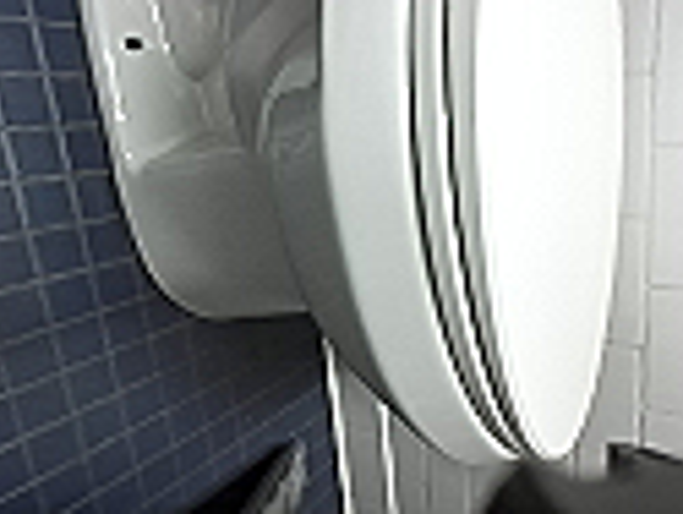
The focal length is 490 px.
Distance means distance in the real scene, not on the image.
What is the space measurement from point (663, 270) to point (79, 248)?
656 millimetres

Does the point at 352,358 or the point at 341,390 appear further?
the point at 341,390

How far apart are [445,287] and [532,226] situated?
0.077m

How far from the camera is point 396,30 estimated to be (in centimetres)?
26.2

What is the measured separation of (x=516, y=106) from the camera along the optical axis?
0.946 ft

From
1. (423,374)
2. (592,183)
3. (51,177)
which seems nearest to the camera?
(423,374)

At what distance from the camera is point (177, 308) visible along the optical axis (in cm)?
65.7

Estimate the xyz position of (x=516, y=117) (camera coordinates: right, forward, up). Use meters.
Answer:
(0.104, 0.289, 0.083)

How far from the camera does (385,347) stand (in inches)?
12.94

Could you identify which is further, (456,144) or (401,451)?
(401,451)

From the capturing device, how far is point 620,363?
58.5cm

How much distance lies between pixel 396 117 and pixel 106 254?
44.4 centimetres

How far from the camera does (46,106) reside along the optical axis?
535mm

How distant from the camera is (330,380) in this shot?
0.906 m

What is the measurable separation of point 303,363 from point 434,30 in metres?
0.676

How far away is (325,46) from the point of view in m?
0.276

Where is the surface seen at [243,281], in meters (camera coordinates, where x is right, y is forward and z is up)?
(-0.111, 0.562, -0.028)

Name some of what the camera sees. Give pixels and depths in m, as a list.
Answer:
- blue mosaic floor (2,341): 0.502 m
